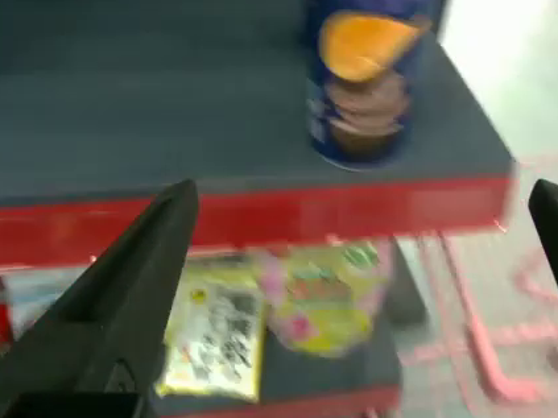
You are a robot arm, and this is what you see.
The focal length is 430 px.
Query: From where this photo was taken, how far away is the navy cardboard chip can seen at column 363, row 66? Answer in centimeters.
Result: Roughly 22.5 centimeters from the viewpoint.
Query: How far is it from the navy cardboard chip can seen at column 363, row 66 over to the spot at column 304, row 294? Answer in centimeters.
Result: approx 37.3 centimeters
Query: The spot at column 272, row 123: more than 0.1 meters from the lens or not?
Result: Yes
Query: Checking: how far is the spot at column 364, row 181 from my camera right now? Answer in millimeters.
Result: 271 millimeters or so.
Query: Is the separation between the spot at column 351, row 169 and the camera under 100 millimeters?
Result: No
